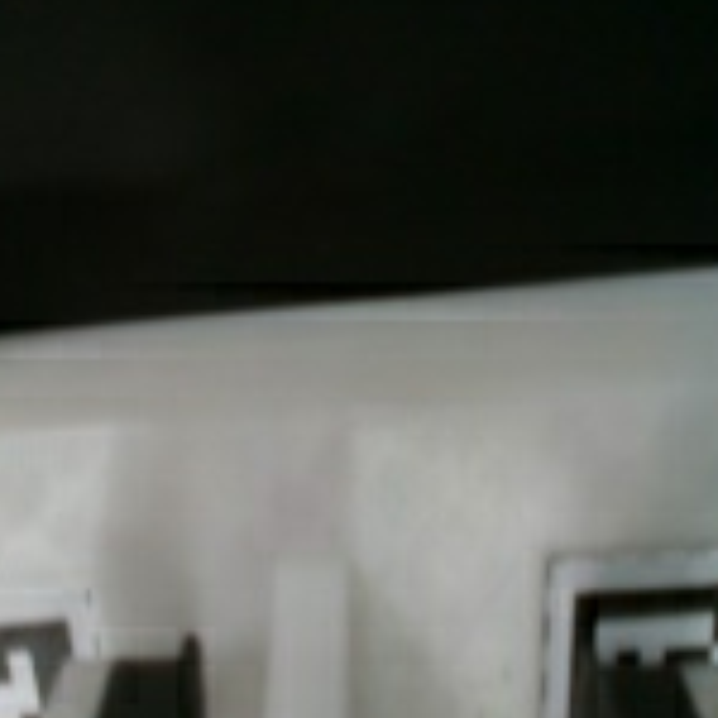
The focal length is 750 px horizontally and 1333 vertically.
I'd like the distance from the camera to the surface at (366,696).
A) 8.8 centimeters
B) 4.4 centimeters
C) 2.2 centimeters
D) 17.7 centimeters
A
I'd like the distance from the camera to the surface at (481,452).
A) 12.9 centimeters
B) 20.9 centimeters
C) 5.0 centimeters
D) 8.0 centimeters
D
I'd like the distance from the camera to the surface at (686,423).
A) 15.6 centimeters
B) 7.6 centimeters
B
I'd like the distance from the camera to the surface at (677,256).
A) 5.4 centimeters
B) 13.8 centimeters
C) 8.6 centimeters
C
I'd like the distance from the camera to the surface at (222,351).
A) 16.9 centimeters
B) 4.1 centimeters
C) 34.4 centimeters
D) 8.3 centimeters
D
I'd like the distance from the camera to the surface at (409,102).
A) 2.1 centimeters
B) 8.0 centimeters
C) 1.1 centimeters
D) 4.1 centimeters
B
